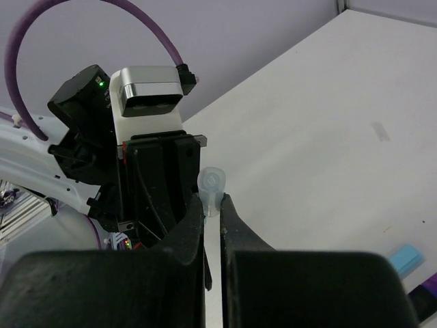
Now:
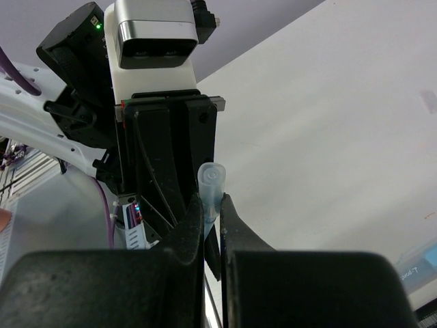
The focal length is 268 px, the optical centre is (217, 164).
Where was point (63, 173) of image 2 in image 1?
[53, 215]
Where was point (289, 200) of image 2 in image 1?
[268, 226]
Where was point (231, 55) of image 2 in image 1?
[211, 98]
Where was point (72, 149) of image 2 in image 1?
[68, 189]
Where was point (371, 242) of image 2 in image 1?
hidden
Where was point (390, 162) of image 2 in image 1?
[352, 185]
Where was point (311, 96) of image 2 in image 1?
[282, 132]
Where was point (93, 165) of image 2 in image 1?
[87, 203]
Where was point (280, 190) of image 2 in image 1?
[260, 218]
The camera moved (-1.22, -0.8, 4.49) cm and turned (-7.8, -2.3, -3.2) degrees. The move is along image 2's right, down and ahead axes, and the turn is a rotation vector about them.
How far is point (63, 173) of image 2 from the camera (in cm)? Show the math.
Same point in image 1: (53, 215)
Lens distortion: small
Corrected for the turn = (53, 215) rotated by (7.8, 2.3, 3.2) degrees = (68, 169)
Disparity in x = 68 - 63 = 5 px, too small to triangulate
Depth by eye ≈ 72.2 cm
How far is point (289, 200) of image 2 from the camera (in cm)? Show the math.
Same point in image 1: (268, 226)
Lens distortion: small
Corrected for the turn = (268, 226) rotated by (7.8, 2.3, 3.2) degrees = (275, 192)
Disparity in x = 275 - 289 = -14 px
Pixels from centre = 275 - 217 = 58 px
Depth = (focal length × move right - pixels from centre × move ahead) / disparity = (268 × (-1.22) - 58 × 4.49) / (-14) = (-326.96 - 260.42) / (-14) = -587.38 / (-14) = 42.0 cm
